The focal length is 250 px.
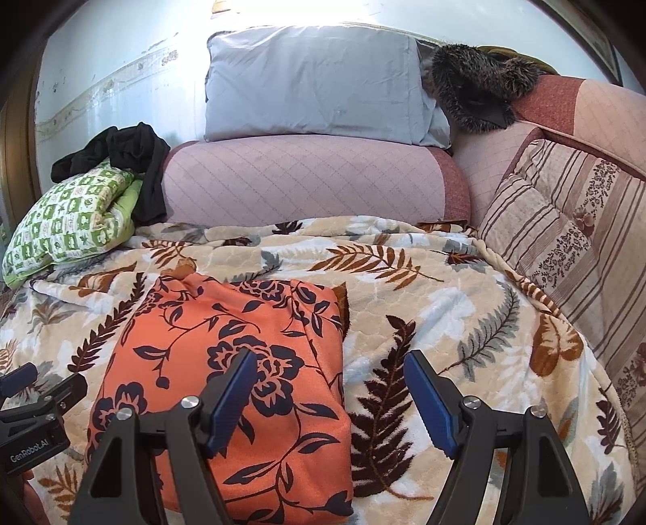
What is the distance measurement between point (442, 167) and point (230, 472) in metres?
0.634

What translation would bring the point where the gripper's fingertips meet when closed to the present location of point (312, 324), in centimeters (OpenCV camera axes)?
(-1.5, -0.2, 8.9)

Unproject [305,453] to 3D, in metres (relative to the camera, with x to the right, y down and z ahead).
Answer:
(-0.014, 0.107, 0.132)

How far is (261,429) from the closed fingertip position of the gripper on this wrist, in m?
0.082

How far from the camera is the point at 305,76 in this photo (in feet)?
1.438

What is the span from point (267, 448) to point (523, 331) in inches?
14.20

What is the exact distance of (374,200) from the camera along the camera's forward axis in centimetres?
47.0

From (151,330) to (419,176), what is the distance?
0.537 m

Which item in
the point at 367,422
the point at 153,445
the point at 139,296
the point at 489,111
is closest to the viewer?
the point at 153,445

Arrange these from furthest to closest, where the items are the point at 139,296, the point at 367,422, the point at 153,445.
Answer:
the point at 139,296 → the point at 367,422 → the point at 153,445

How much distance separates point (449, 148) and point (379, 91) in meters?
0.274

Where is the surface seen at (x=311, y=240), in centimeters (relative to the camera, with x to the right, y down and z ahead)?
(-2.8, -7.8, 42.9)

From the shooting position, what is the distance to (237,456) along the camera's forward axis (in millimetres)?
129

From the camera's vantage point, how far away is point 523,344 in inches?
10.25

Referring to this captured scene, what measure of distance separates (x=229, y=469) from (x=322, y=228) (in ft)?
1.339

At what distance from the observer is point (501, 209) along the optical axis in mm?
423

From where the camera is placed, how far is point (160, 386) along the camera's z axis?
5.75 inches

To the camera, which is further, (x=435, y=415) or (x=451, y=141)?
(x=451, y=141)

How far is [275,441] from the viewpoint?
144 millimetres

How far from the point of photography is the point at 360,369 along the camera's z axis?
24.1 cm

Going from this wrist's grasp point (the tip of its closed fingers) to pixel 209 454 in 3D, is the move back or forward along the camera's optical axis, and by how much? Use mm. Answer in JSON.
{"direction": "back", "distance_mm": 73}

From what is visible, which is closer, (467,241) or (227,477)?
(227,477)

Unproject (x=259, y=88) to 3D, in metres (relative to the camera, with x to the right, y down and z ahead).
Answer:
(-0.164, -0.472, 0.441)

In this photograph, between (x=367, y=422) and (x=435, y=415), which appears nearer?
(x=435, y=415)

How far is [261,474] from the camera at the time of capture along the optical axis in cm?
12.0

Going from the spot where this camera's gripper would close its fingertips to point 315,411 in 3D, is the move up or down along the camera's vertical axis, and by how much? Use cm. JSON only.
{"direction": "down", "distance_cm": 4.9}

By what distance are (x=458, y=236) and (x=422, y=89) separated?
17.01 inches
